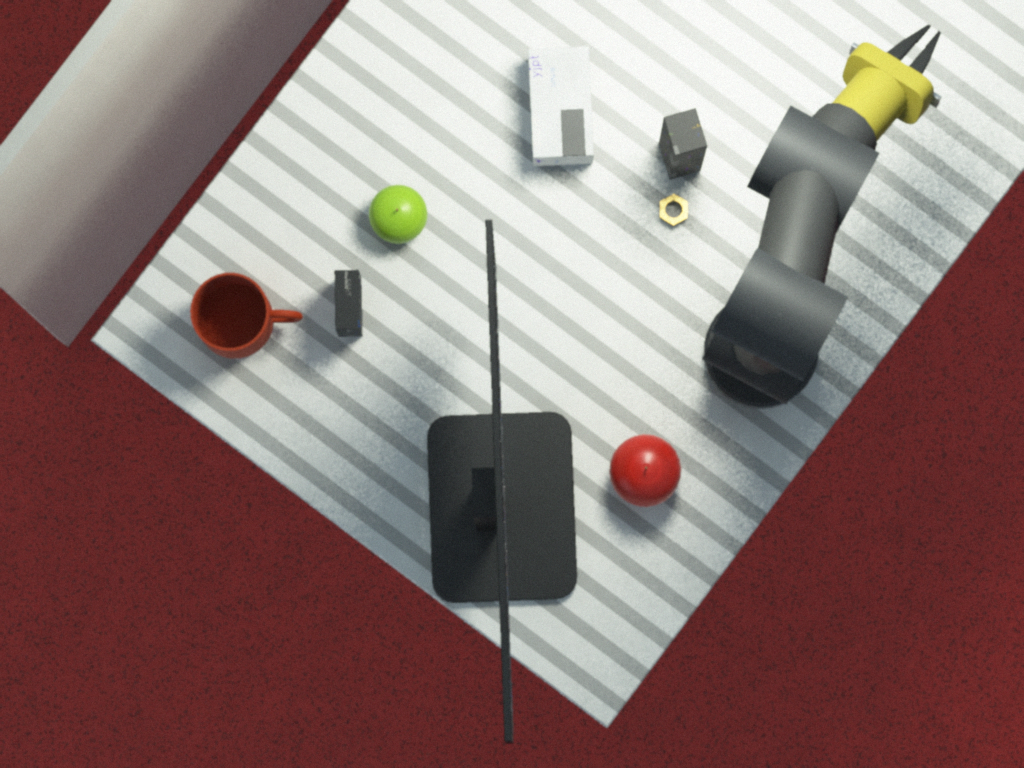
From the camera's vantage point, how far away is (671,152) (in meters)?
4.972

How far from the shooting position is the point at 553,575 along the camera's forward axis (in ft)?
16.670

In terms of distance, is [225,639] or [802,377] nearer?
[802,377]

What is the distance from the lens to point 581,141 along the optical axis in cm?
506.4

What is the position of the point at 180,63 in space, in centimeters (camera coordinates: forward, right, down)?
(534.6, -40.7, -39.4)

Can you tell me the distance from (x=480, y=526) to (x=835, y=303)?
0.605 metres

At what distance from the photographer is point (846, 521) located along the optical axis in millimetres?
5988

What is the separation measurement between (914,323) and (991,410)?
0.160m

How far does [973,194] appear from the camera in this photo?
5.128 metres

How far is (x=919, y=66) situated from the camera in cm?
483.8

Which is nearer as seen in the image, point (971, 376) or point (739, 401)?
point (739, 401)

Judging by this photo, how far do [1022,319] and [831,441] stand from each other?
12.36 inches

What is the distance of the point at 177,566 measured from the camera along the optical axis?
598.8 cm

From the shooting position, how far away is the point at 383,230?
507.6cm

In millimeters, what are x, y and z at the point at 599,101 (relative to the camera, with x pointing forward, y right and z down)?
(5141, 103, -334)

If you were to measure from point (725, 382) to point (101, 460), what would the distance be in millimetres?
1239

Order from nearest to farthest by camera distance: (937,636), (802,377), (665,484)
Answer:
(802,377) → (665,484) → (937,636)

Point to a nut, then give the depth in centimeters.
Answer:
(675, 200), 511.3 centimeters
